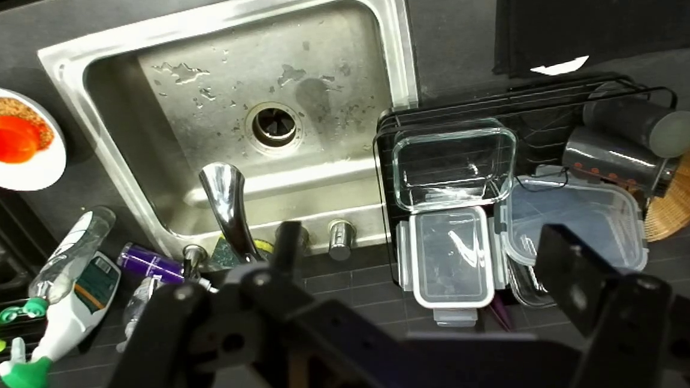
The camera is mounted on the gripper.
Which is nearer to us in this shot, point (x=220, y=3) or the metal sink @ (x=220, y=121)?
Point (x=220, y=3)
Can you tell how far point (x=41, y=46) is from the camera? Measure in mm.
654mm
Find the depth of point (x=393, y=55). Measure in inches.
25.8in
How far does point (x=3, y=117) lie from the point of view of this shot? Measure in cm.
69.1cm
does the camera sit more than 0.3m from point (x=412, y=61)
Yep
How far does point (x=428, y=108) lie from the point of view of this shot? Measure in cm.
67.0cm
